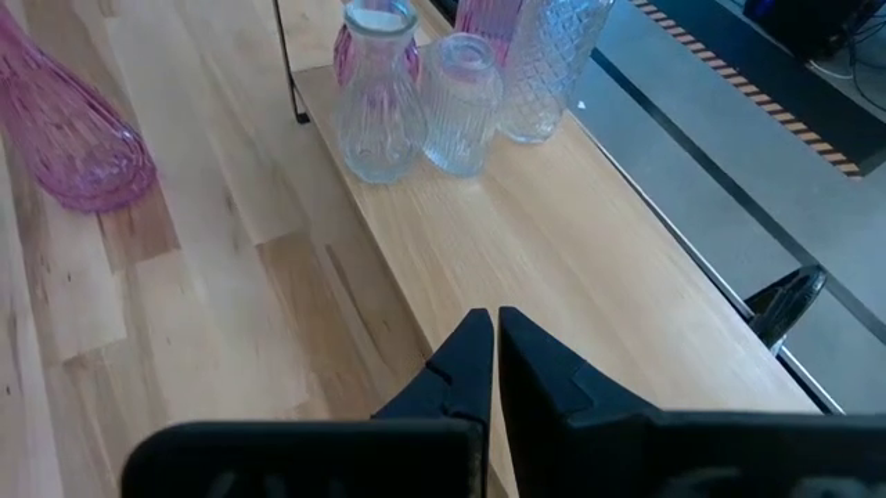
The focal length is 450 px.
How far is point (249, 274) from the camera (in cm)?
30.9
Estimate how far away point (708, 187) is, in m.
1.636
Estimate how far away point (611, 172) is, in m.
0.347
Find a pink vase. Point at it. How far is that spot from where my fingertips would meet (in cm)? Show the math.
Where the fingertips would meet: pixel (494, 325), depth ≈ 10.9 cm
Pink vase: pixel (75, 143), depth ≈ 28.4 cm
Ahead = object depth - fingertip depth = 28.4 - 10.9 = 17.5 cm
Right of the fingertips ≈ -25.0 cm
Down from the fingertips ≈ -8.6 cm
Straight-line distance = √(ahead² + right² + down²) = √(17.5² + (-25.0)² + (-8.6)²) = 31.7 cm
